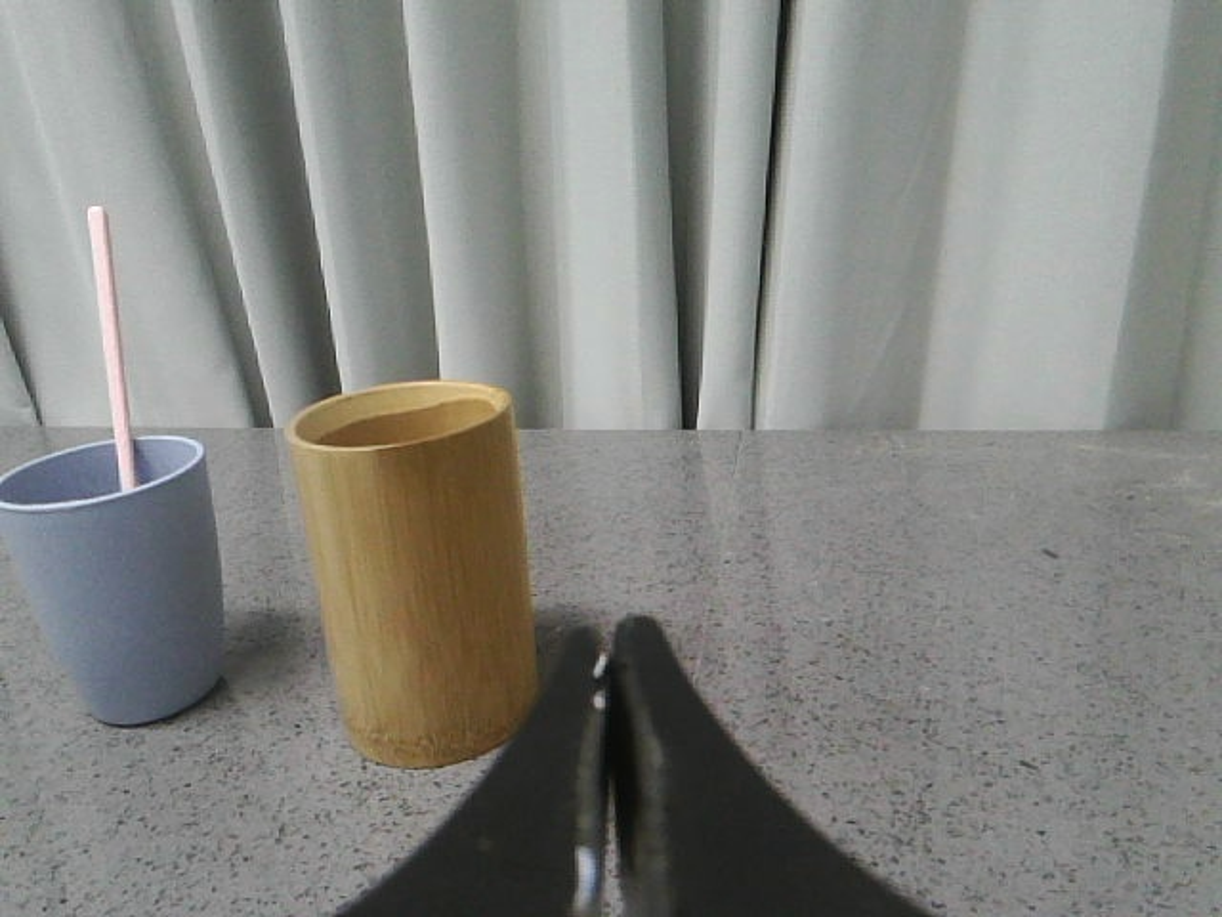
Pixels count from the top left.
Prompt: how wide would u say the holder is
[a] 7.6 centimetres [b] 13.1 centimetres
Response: [a] 7.6 centimetres

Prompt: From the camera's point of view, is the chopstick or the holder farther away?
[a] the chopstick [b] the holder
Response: [a] the chopstick

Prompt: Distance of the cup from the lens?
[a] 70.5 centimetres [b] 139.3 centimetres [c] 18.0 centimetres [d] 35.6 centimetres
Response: [d] 35.6 centimetres

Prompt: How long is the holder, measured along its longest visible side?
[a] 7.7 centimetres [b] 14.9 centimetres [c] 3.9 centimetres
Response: [b] 14.9 centimetres

